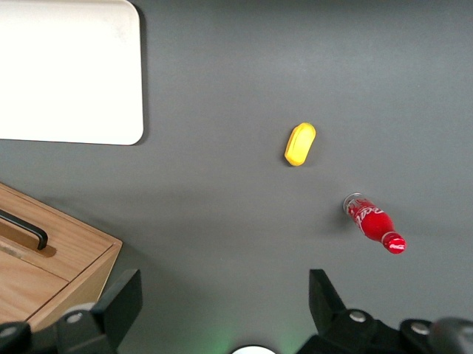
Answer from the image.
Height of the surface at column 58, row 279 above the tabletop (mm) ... 172
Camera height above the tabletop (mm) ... 569
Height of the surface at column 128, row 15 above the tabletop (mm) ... 0
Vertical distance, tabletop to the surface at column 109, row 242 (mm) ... 26
